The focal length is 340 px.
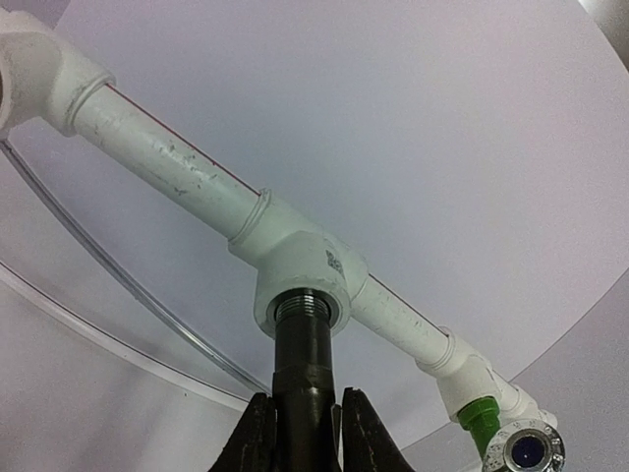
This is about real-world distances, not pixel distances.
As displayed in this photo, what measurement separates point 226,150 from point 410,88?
28.9 centimetres

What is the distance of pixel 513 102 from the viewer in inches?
16.73

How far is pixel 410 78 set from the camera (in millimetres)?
436

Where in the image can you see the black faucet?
[303, 359]

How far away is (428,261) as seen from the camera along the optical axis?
0.519 meters

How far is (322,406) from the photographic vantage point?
86 millimetres

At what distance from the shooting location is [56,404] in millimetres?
304

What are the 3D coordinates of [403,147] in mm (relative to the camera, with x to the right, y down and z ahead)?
(140, -130, 468)

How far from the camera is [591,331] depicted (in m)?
0.487

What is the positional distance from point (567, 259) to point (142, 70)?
807mm

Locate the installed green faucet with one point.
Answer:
(479, 419)

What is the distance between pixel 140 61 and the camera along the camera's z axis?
460mm

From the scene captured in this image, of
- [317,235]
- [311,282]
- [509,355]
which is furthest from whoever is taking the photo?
[509,355]

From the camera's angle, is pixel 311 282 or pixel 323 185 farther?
pixel 323 185

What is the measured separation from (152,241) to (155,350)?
191 millimetres

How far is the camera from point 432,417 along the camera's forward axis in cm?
63.3

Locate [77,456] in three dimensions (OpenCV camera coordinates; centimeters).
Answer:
(-27.2, 26.0, 27.6)

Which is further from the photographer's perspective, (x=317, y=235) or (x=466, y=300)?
(x=466, y=300)

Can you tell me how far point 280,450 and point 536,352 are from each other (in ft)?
2.287
